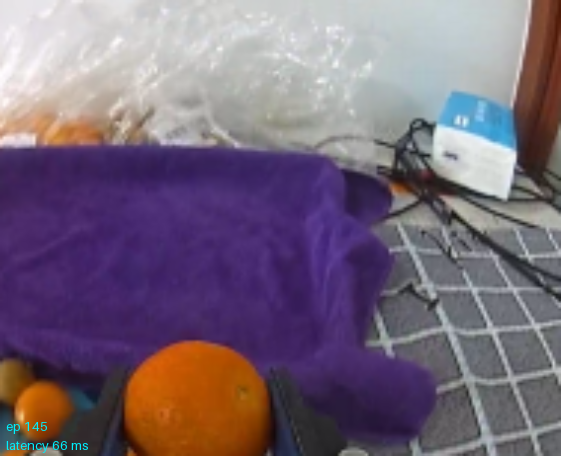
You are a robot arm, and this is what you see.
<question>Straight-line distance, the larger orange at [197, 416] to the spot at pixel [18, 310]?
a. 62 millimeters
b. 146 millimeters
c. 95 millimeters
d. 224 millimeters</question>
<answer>d.</answer>
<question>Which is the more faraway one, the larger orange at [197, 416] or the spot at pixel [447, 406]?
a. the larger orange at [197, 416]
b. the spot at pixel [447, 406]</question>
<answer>b.</answer>
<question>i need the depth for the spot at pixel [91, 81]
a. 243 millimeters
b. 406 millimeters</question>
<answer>b.</answer>
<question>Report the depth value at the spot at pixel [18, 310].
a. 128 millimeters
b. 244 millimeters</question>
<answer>b.</answer>
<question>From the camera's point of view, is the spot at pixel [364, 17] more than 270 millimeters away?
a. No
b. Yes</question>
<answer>b.</answer>
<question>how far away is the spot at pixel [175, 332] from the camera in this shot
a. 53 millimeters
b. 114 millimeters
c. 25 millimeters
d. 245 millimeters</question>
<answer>d.</answer>
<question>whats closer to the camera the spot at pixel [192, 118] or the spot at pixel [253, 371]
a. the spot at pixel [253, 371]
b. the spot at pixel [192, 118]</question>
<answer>a.</answer>
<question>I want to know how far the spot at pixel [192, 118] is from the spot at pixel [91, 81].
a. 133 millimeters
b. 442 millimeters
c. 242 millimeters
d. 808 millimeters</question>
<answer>a.</answer>
